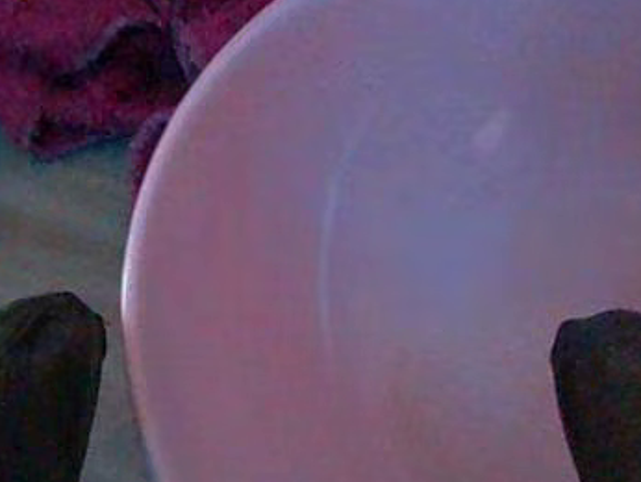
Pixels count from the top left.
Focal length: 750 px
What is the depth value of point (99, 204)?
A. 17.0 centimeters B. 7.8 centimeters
A
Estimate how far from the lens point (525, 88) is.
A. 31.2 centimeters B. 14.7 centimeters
B
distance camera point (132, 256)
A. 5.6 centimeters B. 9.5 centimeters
B
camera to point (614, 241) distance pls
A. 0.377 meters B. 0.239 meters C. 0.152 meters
C
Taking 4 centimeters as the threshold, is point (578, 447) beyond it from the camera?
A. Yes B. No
A
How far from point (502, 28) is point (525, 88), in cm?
1.3 centimeters
